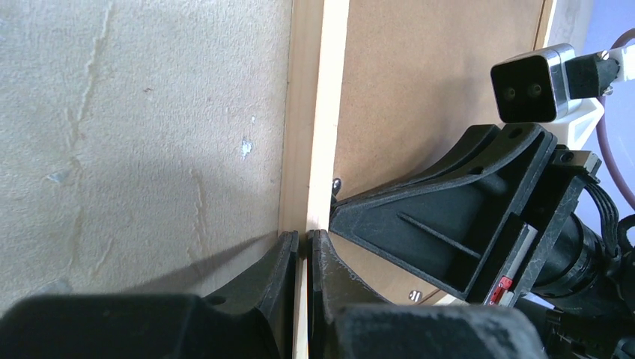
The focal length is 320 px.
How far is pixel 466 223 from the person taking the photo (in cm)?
17.3

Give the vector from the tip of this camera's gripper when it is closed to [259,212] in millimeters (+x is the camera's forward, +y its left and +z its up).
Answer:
(2, 22, 11)

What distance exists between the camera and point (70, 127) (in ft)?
0.311

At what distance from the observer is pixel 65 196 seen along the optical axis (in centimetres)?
9.7

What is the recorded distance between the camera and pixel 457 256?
0.565ft

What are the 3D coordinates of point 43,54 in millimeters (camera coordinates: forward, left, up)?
(88, 77, 35)

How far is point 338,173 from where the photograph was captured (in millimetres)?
177

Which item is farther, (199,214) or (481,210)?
(481,210)

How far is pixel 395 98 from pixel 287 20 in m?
0.087

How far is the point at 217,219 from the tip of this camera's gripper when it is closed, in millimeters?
40

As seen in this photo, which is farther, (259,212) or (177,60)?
(259,212)

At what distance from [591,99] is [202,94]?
219mm

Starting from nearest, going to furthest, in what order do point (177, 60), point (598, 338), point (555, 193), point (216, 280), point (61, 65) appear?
point (61, 65), point (177, 60), point (216, 280), point (555, 193), point (598, 338)

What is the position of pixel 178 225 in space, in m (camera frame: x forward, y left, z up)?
(0.124, 0.056, -0.017)

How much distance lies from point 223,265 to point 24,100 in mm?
89

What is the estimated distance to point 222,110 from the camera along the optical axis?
127 mm

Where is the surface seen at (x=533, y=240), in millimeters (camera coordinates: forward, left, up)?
(162, -107, -29)

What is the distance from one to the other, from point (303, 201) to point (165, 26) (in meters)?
0.085

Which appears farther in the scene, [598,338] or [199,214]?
[598,338]

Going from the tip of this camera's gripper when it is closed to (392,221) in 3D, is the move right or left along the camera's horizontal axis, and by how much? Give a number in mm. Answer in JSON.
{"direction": "right", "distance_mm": 43}

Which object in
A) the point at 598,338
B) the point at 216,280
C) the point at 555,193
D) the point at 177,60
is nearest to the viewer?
the point at 177,60

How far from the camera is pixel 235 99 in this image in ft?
0.426

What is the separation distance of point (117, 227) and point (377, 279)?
0.163 metres

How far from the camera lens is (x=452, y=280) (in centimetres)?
17.1

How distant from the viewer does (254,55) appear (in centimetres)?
13.2

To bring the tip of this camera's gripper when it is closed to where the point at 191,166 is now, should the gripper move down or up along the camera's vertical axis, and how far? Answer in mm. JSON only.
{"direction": "up", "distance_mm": 31}

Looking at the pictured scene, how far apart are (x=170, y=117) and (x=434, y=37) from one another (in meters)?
0.180
